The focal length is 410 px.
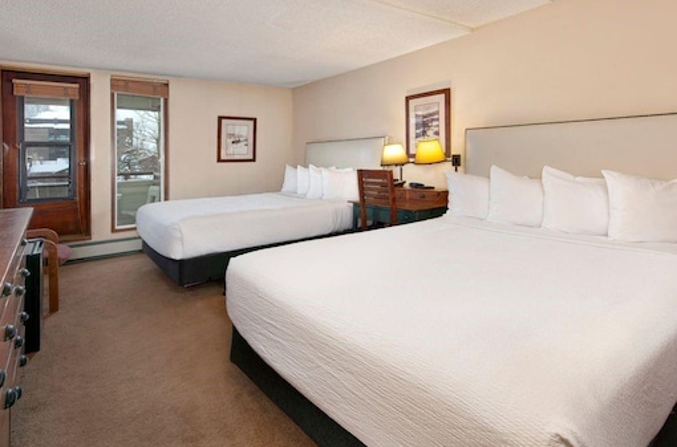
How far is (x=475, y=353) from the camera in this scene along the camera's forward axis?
1111 millimetres

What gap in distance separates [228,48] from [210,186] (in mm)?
2434

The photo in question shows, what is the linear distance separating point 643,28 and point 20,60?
6034 mm

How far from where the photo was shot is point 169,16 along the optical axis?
3435 mm

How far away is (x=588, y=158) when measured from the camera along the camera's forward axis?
9.66 feet

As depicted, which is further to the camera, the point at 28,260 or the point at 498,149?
the point at 498,149

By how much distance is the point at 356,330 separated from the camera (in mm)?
1349

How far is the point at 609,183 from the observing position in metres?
2.53

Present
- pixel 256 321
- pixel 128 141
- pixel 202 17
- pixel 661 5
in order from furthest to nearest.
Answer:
pixel 128 141 → pixel 202 17 → pixel 661 5 → pixel 256 321

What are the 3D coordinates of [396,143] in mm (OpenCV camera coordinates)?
(672, -915, 4687)

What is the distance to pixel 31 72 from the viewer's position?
4992 millimetres

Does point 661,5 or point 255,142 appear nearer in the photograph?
point 661,5

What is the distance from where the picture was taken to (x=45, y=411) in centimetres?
209

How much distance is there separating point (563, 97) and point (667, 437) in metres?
2.63

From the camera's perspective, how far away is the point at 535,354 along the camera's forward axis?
3.60 feet

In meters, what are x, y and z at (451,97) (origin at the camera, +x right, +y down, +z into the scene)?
(1.15, -1.27, 4.09)

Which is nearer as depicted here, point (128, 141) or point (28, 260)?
point (28, 260)

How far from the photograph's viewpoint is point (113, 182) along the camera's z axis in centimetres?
557

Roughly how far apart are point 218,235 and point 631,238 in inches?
129

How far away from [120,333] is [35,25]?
276cm

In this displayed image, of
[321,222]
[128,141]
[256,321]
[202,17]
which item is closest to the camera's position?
[256,321]

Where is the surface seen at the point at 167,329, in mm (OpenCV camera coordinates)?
(-1256, 788, 3106)

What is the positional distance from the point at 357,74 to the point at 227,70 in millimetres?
1696
